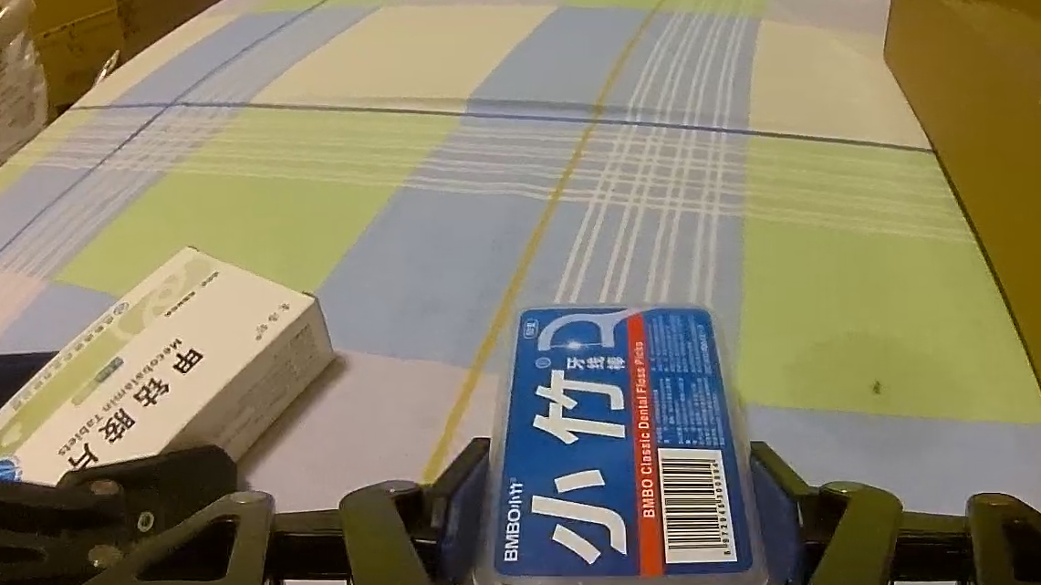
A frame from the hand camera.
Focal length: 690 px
- Verify: width of the blue label near 622,480 > 8.8 cm? (yes/no)
- No.
- What is the distance between the camera and the blue label near 622,480?
- 11.7 cm.
- How far apart, point to point, are the white-and-green carton near 207,352 and the blue label near 622,480?
- 12.5 cm.
